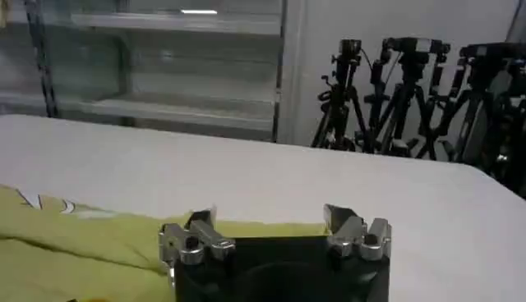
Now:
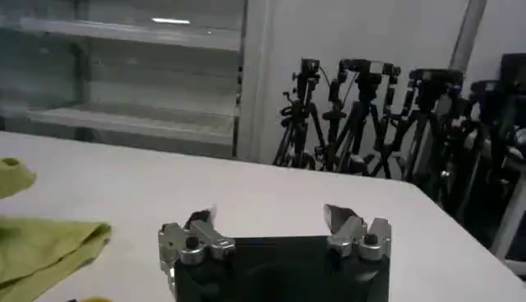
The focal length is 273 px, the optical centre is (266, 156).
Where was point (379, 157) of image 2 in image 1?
[423, 141]
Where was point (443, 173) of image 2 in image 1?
[499, 157]
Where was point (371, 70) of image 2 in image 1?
[418, 49]
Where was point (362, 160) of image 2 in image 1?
[404, 145]
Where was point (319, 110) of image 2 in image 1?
[360, 93]
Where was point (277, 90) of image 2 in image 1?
[314, 75]
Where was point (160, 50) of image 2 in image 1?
[197, 39]
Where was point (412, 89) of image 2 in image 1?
[463, 68]
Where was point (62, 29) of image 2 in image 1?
[108, 23]
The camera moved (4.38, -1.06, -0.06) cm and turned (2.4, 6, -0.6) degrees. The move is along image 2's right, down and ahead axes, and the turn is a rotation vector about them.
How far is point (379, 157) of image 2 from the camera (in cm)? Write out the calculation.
In image 1: (423, 141)
Lens distortion: small
Corrected for the turn = (423, 141) rotated by (-2.4, -6, 0.6) degrees = (387, 154)
Shift in x = 387 − 379 = 8 px, too small to triangulate
Depth by eye ≈ 134.2 cm
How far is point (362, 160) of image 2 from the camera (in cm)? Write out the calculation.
In image 1: (404, 145)
Lens distortion: small
Corrected for the turn = (404, 145) rotated by (-2.4, -6, 0.6) degrees = (370, 158)
Shift in x = 370 − 362 = 8 px, too small to triangulate
Depth by eye ≈ 125.9 cm
